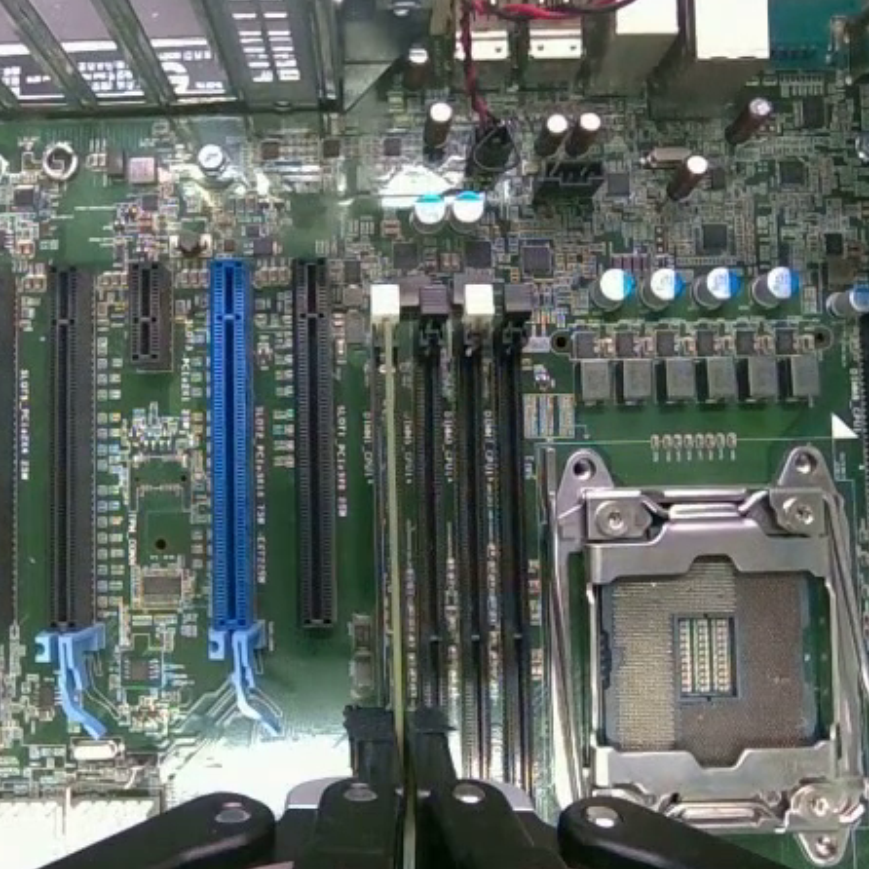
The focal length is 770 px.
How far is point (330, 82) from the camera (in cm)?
19.0
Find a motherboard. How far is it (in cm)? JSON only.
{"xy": [256, 429], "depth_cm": 19.5}
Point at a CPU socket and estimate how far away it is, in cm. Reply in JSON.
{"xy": [719, 712], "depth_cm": 18.6}
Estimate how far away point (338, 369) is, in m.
0.196
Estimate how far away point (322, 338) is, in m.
0.192
